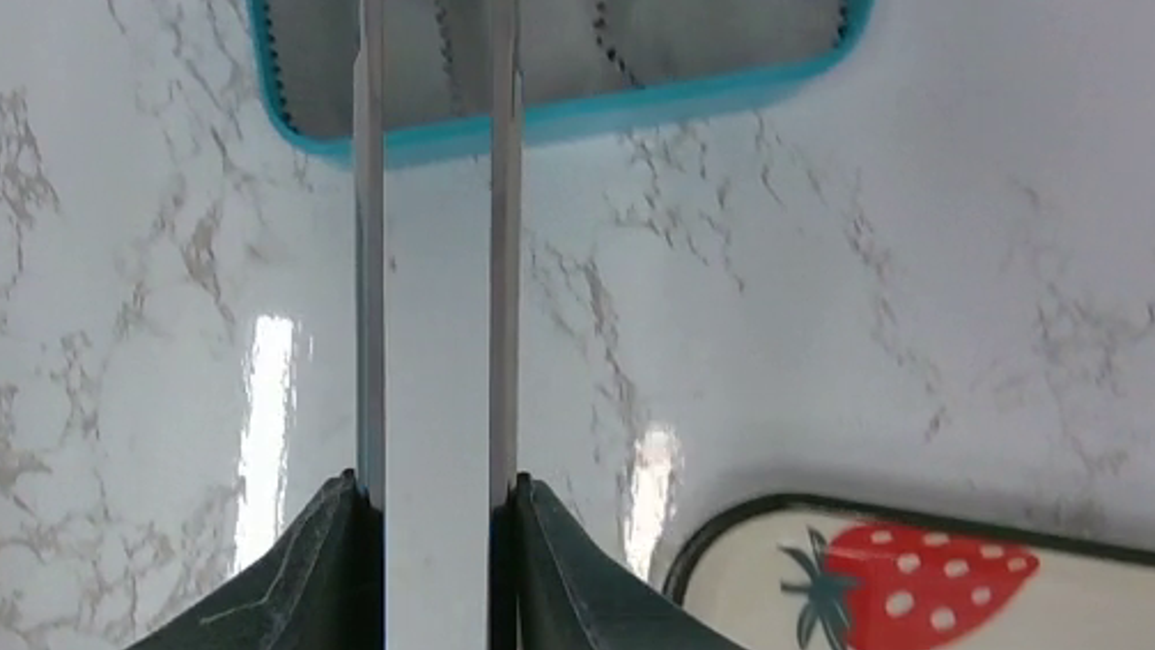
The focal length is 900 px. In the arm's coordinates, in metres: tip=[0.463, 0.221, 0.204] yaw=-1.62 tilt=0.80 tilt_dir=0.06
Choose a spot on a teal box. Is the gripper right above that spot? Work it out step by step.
Teal box: pixel (545, 118)
Going straight down, the gripper lands at: (495, 397)
Error right in the image ≈ 0.019 m
Error up in the image ≈ 0.090 m
Image right, in the arm's axes = (cos(yaw), sin(yaw)) = (cos(-1.62), sin(-1.62)) = (-0.049, -0.999)
Image up, in the arm's axes = (-sin(yaw), cos(yaw)) = (0.999, -0.049)
Move = error right * image right + error up * image up = 0.019 * (-0.049, -0.999) + 0.090 * (0.999, -0.049) = (0.089, -0.023) m
Goal = tip + move = (0.463, 0.221) + (0.089, -0.023) = (0.552, 0.198) m
Distance to move = sqrt(0.089^2 + (-0.023)^2) = 0.092 m
Lined up (within 0.02 m)? 0.092 >= 0.02, so no
